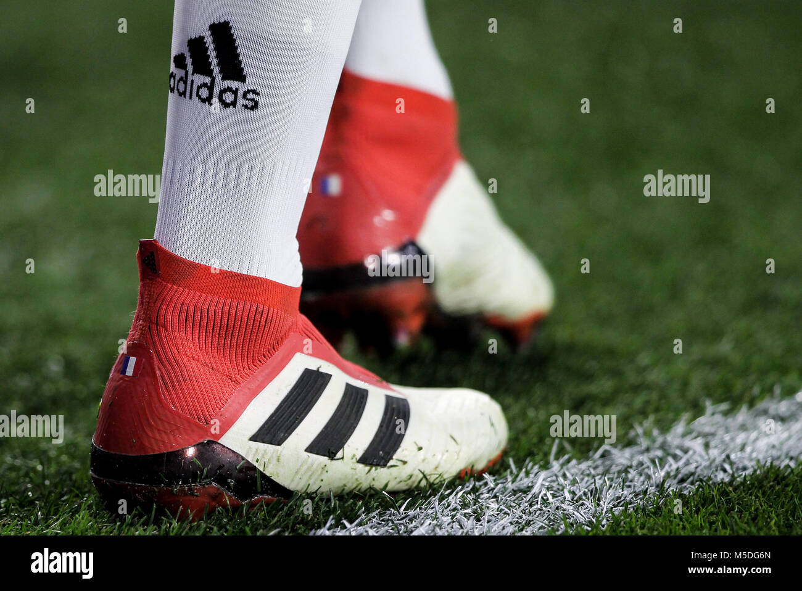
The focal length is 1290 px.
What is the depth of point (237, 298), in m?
0.898
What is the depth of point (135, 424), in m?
0.887
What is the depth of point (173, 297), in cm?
89.3
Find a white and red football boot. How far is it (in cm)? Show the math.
Pixel: (264, 403)
Edges: (110, 374), (501, 448)
Apparent size = sqrt((501 - 110)**2 + (448 - 374)**2) = 398 px
Actual size ~ 28.0 cm
Depth = focal length * actual size / apparent size = 1290 * 28.0 / 398 = 90.8 cm
